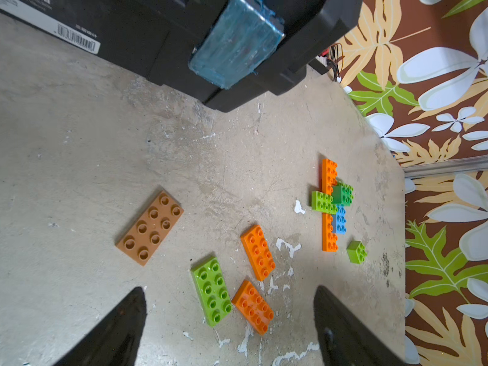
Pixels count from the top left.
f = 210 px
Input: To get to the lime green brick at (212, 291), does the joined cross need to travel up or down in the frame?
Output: down
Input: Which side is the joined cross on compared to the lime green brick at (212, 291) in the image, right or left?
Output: right
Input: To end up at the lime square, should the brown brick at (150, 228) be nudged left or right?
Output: right
